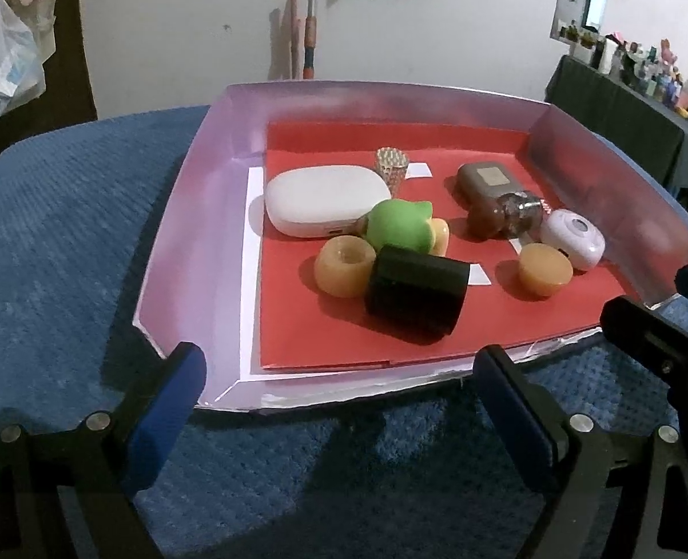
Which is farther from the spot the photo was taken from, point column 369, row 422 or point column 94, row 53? point column 94, row 53
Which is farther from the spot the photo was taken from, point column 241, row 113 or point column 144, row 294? point column 241, row 113
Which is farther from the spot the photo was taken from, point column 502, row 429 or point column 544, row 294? point column 544, row 294
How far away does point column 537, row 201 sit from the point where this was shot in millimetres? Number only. 224
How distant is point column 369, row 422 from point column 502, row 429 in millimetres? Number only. 68
